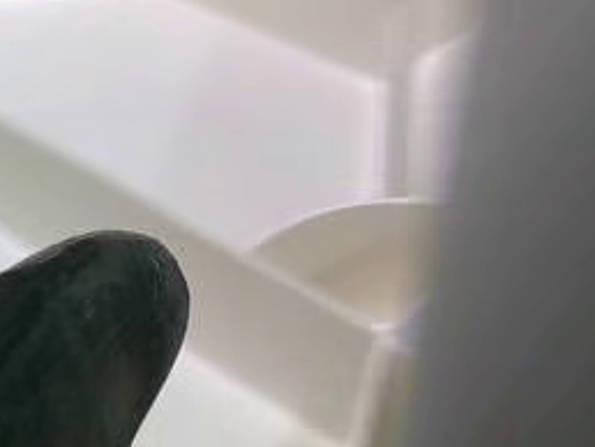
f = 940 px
Input: Distance to the spot at 305,155 exceeds distance to the spot at 144,293 by how much (centimeters)?
Output: 11.7 centimetres
Input: Distance to the spot at 317,84 exceeds distance to the spot at 107,369 by how much (centimeters)?
Output: 14.5 centimetres
Input: Distance to the spot at 328,162 exceeds distance to the spot at 84,445 by how much (centimeters)?
Output: 12.3 centimetres
Input: How far off is the spot at 310,376 from whoever took this picture (centimeters)?
Output: 13.1 centimetres
Input: How far is the spot at 84,445 located from the spot at 305,155 (centimeters)?
Output: 13.1 centimetres
Input: Distance from the spot at 107,369 to the spot at 144,293 (centimeters)?
Output: 0.8 centimetres
